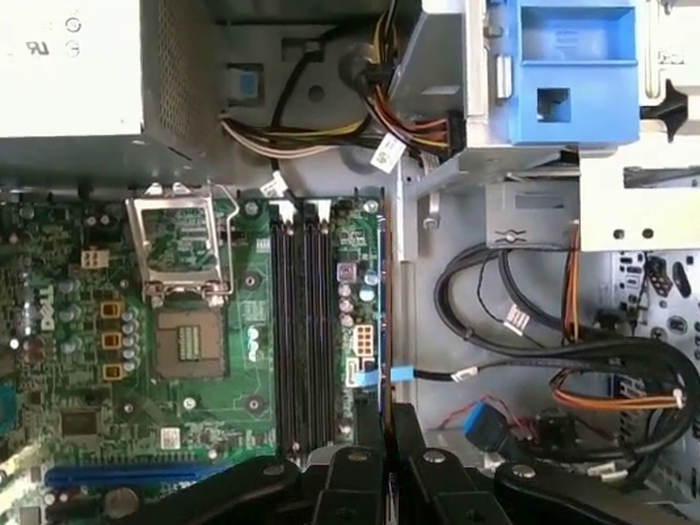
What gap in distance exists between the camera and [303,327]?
307 millimetres

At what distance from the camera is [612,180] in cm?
17.1

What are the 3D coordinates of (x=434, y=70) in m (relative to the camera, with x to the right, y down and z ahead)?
(0.037, -0.084, 0.224)

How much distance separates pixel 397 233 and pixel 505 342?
97 millimetres

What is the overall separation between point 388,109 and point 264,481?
21.4cm

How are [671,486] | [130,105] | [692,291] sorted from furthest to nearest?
[671,486] > [692,291] > [130,105]

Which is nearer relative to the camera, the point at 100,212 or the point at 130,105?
the point at 130,105

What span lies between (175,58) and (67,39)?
0.046m

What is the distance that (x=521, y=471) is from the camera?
109mm

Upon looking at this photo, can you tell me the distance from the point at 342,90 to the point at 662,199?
20.1 centimetres

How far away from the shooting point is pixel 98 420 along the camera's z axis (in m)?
0.310

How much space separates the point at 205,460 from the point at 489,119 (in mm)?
258

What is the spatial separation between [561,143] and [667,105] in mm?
42

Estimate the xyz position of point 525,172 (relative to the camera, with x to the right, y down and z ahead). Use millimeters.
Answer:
(75, -39, 221)

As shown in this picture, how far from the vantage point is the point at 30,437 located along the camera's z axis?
30.9 cm

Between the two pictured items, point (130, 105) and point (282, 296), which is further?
point (282, 296)

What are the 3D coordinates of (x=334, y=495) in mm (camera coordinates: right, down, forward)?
(-3, 43, 95)

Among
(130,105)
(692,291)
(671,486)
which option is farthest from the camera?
(671,486)

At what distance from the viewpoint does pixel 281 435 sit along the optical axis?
0.310 meters

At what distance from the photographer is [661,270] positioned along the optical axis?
0.288 meters

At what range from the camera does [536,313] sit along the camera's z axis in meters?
0.299

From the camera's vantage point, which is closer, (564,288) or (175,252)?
(564,288)

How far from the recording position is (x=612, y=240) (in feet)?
0.564
